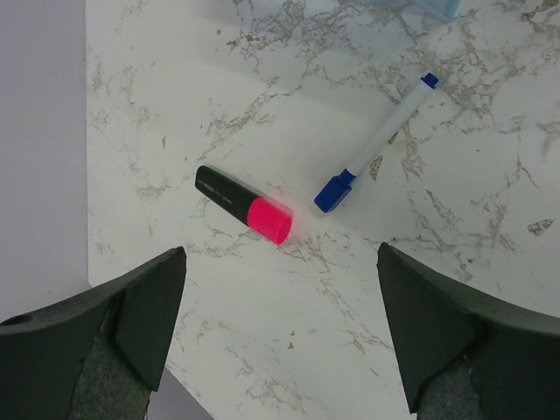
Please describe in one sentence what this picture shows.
A black and pink highlighter and a white marker with a blue cap lie on a marble-patterned surface, with a translucent light-blue object at the top edge and two dark gripper fingers in the foreground.
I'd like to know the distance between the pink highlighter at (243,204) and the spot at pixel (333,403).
17.9 cm
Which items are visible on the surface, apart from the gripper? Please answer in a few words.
Pink-and-black highlighter, white-and-blue marker, translucent light-blue object
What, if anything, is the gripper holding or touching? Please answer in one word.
Nothing
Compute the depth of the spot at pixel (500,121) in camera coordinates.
17.2 cm
